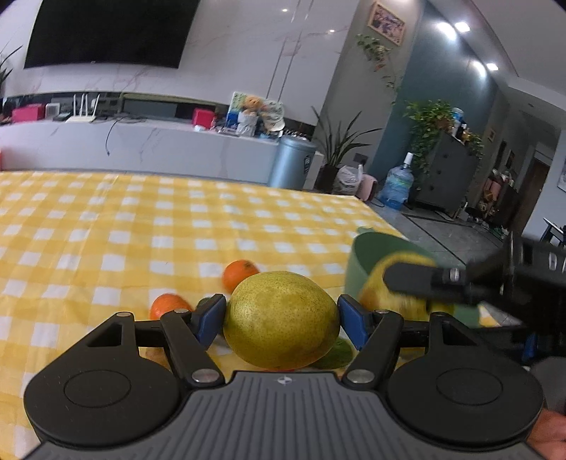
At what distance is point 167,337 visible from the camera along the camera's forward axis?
0.079 m

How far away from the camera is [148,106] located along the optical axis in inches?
59.98

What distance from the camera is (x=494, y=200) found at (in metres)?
3.582

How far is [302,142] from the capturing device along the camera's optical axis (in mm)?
1652

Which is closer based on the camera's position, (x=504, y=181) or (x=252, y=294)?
(x=252, y=294)

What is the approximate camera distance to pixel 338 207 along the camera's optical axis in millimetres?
659

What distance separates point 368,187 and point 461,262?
1057 millimetres

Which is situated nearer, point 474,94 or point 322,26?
point 322,26

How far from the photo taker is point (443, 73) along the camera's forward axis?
2142 mm

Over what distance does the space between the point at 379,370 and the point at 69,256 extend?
343 millimetres

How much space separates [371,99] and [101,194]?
93.98 inches

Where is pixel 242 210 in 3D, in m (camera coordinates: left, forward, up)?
(0.077, 0.487, 0.048)

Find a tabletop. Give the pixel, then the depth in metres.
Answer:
(106, 226), 0.319 metres

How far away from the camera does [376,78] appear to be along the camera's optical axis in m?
2.008

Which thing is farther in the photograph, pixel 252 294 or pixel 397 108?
pixel 397 108

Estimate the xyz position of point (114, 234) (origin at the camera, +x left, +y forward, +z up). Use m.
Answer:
(0.233, 0.310, 0.001)

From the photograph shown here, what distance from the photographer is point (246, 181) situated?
182.9 cm

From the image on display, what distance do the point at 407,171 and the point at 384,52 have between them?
46.87 inches
